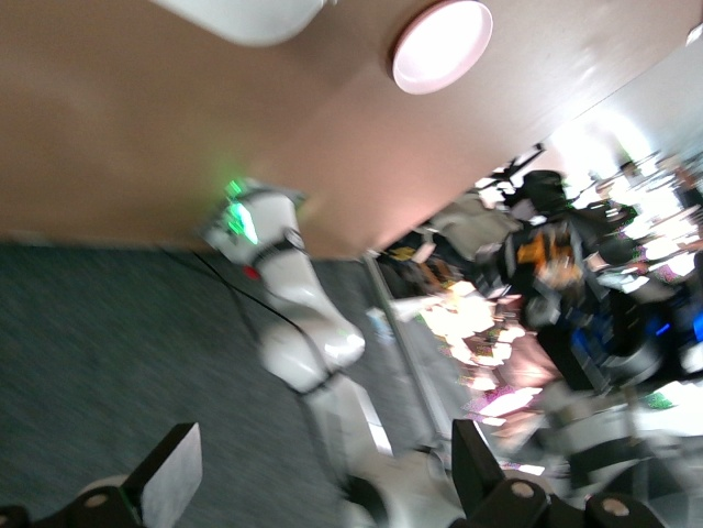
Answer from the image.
Input: Checking: how far is the pink plate at (442,44) from my camera right now? [centimetres] Tell me briefly.
Output: 73.6 centimetres from the camera.
Input: Check: the spot at (137,135) nearer than 27 centimetres to camera?
Output: no
Input: Next, the distance between the spot at (219,262) and the pink plate at (442,44). [centimetres] Answer in a sentence.
Output: It's about 75.0 centimetres.
Input: Let me know how far beyond the spot at (495,503) the spot at (219,262) sits along the viewing direction. [centimetres] Tell me briefly.
Output: Approximately 103.6 centimetres.
Input: Estimate the camera's range to the spot at (591,103). [centimetres] Answer in a sentence.
Output: The camera is 121.5 centimetres from the spot at (591,103).
Input: Who's farther from the camera here, the spot at (535,25) or the spot at (408,226)? Answer in a sentence.
Output: It's the spot at (408,226).
Input: Could you work out the distance between the spot at (408,226) and the spot at (591,103)? [centimetres] Tell me briefly.
Output: Close to 66.6 centimetres.
Input: Camera distance of the spot at (80,394)? [centimetres] Tell me briefly.
Output: About 75.1 centimetres from the camera.
